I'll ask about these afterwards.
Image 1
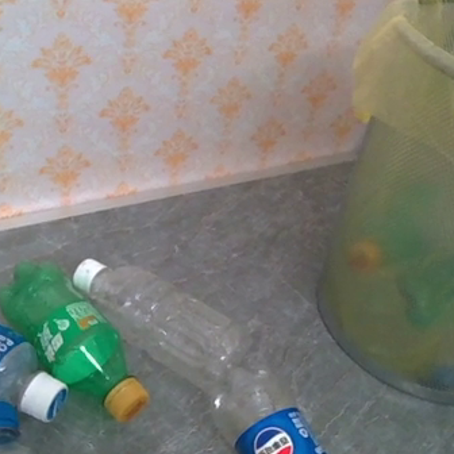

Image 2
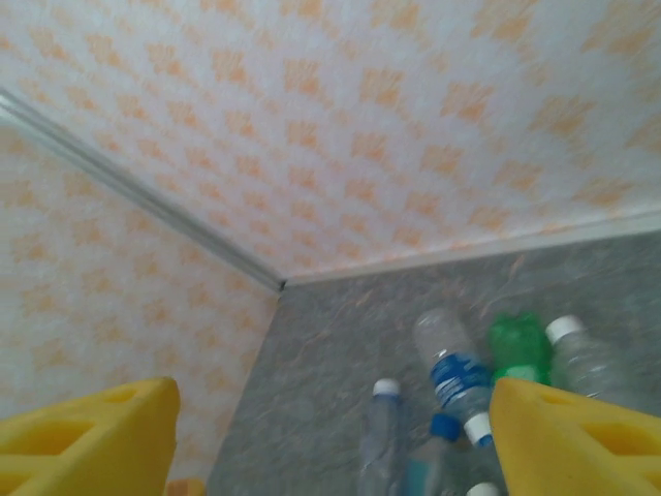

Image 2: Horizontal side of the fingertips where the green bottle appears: right
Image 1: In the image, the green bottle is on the left.
